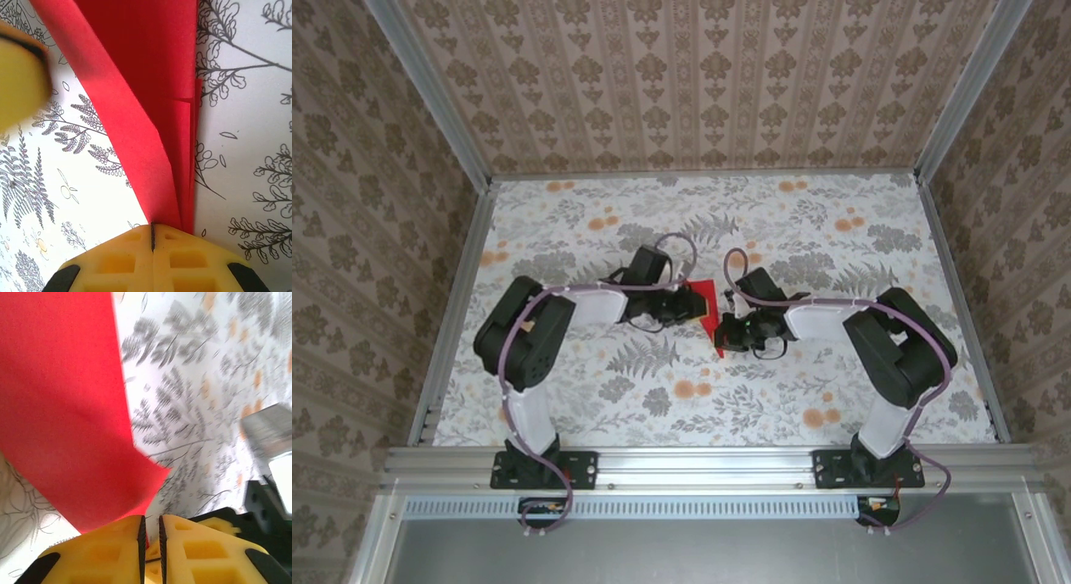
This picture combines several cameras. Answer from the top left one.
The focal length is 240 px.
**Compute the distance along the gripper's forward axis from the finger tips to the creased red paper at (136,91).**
Roughly 5 mm.

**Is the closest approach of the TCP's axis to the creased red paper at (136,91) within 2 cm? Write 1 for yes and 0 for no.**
0

